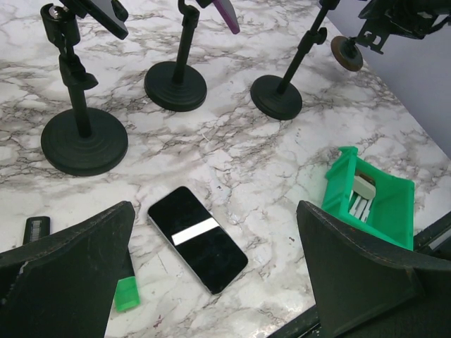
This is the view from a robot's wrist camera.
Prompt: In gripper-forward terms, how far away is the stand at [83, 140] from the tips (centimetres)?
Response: 19.7 cm.

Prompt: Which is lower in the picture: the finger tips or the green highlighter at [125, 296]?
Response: The green highlighter at [125, 296].

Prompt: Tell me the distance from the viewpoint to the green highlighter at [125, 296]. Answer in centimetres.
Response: 30.9 cm.

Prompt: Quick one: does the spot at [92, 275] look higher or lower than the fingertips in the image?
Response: Lower.

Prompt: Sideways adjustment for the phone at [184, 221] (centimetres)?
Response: 5.3 cm to the left.

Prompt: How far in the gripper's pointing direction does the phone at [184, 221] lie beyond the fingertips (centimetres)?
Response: 11.0 cm.

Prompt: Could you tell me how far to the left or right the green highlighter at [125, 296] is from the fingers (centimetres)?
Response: 10.8 cm to the left.

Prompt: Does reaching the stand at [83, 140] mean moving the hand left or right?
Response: Left.

